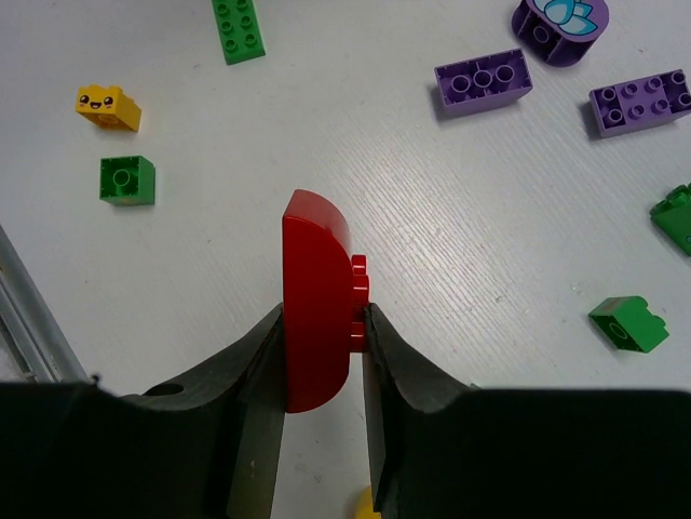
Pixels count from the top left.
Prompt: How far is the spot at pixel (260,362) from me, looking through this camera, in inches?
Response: roughly 3.7 in

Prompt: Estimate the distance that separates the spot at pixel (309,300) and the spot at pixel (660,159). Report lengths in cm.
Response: roughly 31.6 cm

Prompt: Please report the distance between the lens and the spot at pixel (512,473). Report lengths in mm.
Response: roughly 30 mm

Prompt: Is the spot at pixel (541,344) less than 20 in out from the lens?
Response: yes

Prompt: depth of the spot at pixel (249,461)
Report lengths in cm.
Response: roughly 7.8 cm

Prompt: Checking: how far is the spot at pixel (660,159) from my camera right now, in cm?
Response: roughly 30.5 cm

